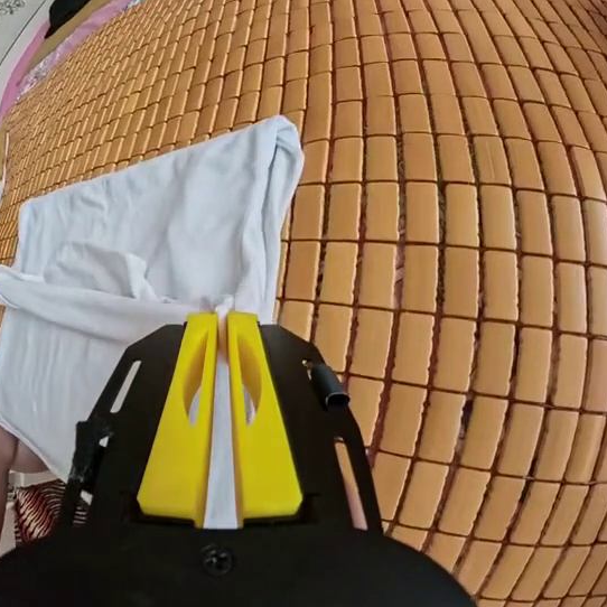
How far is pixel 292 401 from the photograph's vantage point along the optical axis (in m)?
0.081

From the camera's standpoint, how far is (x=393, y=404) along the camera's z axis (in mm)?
192

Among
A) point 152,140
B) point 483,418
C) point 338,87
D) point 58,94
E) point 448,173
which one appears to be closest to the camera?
point 483,418

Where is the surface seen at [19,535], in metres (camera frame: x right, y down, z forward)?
(-0.447, 0.402, 0.286)

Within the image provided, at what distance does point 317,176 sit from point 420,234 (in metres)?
0.089

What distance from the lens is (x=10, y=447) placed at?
37.6cm

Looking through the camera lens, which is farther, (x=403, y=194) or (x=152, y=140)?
(x=152, y=140)

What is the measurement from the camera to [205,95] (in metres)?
0.308

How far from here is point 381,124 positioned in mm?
226

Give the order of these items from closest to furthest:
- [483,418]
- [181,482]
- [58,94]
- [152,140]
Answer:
1. [181,482]
2. [483,418]
3. [152,140]
4. [58,94]

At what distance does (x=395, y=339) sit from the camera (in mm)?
199

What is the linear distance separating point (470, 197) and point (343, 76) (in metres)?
0.157

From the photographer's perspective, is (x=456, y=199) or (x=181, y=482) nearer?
(x=181, y=482)

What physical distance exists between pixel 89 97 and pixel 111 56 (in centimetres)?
12.0

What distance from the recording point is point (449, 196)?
0.201 m

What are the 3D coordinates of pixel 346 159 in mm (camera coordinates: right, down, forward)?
(37, -108, 229)

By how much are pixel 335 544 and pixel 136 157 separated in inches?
16.43

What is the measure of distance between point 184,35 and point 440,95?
38.7 centimetres

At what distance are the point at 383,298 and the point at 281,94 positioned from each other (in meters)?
0.220

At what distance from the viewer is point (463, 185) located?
199mm

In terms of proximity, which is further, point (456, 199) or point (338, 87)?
point (338, 87)

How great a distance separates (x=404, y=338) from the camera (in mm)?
197

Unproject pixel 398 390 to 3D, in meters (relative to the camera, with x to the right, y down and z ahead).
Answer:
(0.061, 0.053, 0.193)
